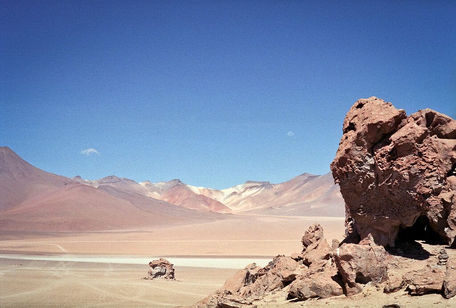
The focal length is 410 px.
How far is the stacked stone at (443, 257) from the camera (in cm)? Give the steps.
Opposite edges: (442, 248), (442, 265)
True span ≈ 33.6 cm
Span in pixels = 265 − 248 = 17 px
Depth = focal length × true span / span in pixels = 410 × 33.6 / 17 = 810.4 cm
